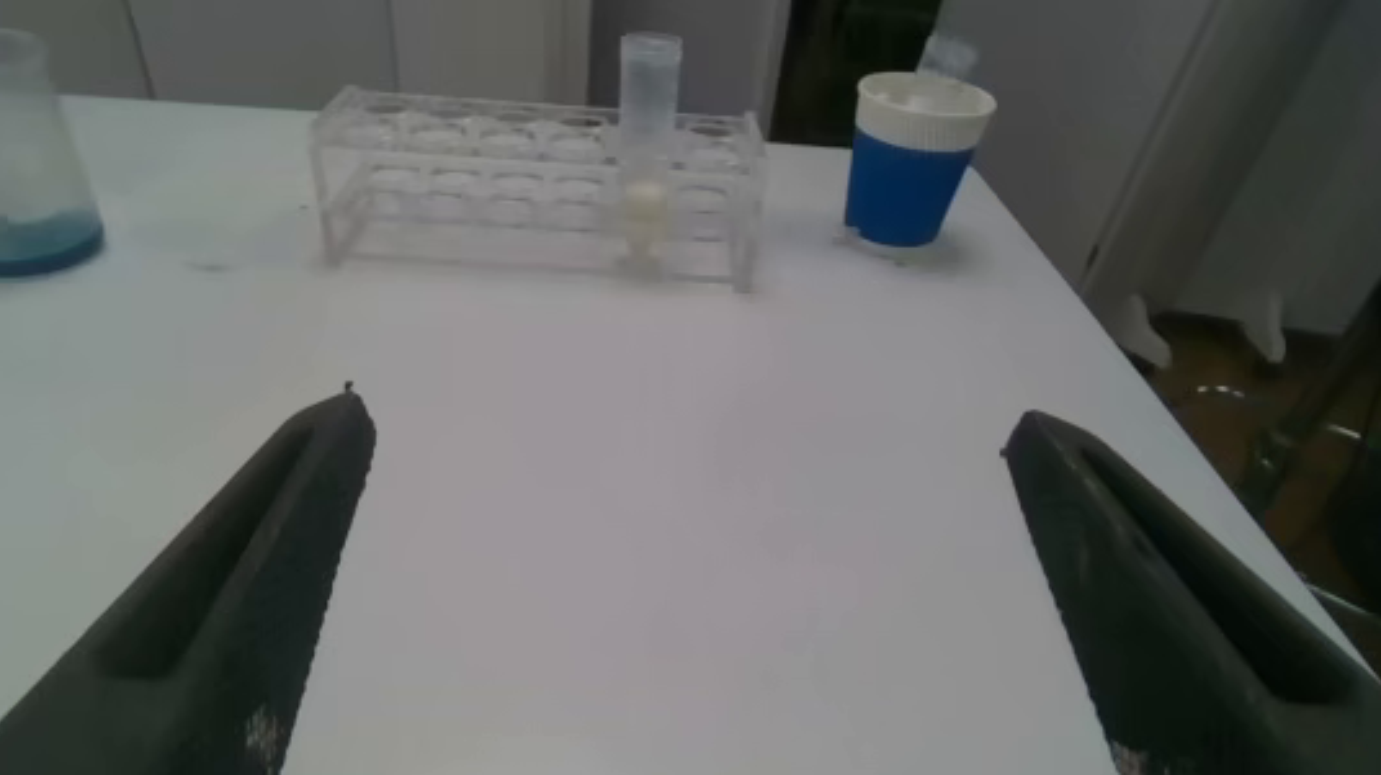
**Question:** The paper cup at <921, 112> width, in meters?
**Answer:** 0.064 metres

**Question:** How long is the paper cup at <921, 112> in actual size, in meters?
**Answer:** 0.098 metres

**Question:** Tell me the distance from the viewpoint to the paper cup at <921, 112>. Report lengths in meters.
**Answer:** 0.453 metres

